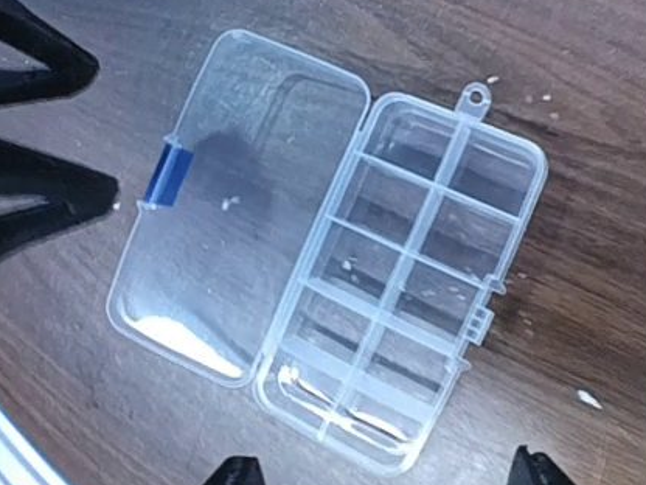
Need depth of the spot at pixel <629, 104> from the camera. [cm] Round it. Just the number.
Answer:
17
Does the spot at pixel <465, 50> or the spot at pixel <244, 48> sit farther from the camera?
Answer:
spot at pixel <244, 48>
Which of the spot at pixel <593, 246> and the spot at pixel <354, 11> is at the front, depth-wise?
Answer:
spot at pixel <593, 246>
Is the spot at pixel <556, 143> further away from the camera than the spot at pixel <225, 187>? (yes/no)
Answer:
no
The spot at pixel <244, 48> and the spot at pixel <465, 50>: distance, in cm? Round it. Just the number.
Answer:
10
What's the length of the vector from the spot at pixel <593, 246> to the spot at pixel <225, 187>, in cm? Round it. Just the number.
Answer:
15
